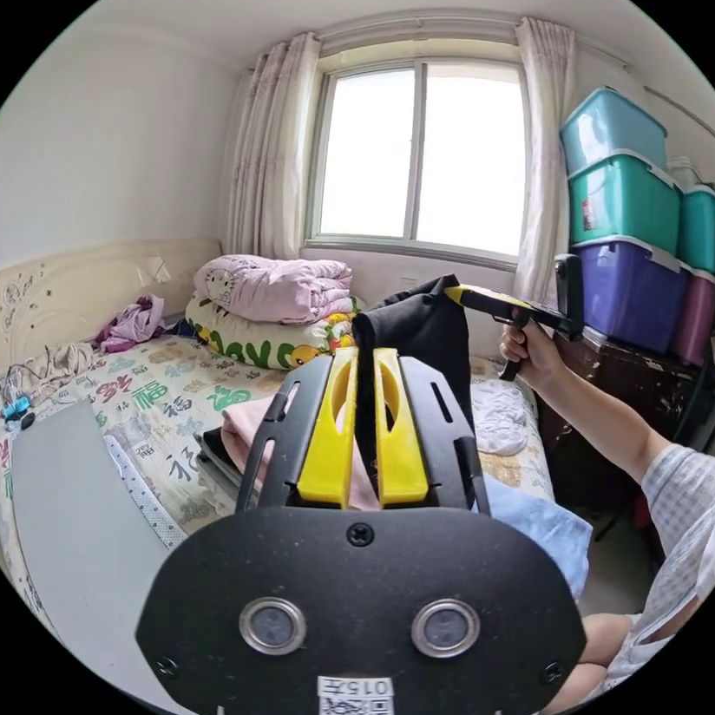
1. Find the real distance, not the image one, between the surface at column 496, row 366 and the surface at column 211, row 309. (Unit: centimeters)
160.8
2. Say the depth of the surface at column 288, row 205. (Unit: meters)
1.353
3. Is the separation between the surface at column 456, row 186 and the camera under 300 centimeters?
Yes
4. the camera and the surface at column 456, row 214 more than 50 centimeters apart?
Yes
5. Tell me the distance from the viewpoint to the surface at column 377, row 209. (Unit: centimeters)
147.3
